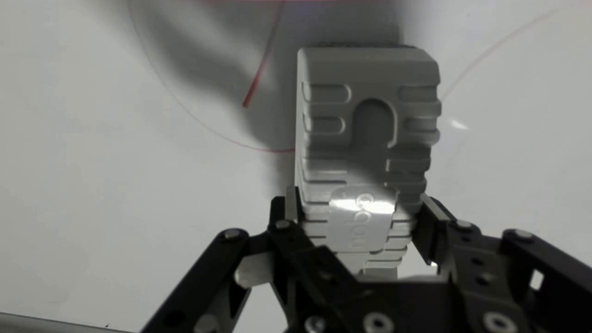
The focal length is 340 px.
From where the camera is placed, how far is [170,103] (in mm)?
195

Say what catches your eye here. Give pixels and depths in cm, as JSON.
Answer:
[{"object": "grey ribbed whiteboard eraser", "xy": [370, 152], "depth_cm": 13.9}, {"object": "short red stroke", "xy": [259, 76], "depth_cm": 18.6}]

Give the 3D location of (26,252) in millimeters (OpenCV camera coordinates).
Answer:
(-216, 67, 270)

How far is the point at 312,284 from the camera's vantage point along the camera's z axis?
0.089 m

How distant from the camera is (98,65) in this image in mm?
182

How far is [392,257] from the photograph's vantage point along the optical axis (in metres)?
0.166

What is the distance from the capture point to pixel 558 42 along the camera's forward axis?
0.178m

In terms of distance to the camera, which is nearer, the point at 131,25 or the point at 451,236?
the point at 451,236

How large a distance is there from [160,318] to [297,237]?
1.99 inches

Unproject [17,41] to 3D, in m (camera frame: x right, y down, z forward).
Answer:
(-0.143, -0.065, 0.173)

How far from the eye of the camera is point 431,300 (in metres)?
0.093

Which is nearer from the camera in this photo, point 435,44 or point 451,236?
point 451,236

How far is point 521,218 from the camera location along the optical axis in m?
0.245

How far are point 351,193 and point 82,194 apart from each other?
0.193 m

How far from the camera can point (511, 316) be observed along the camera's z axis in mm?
77

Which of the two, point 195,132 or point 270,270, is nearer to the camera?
point 270,270

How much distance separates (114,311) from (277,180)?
224 millimetres

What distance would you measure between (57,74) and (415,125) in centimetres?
18.7
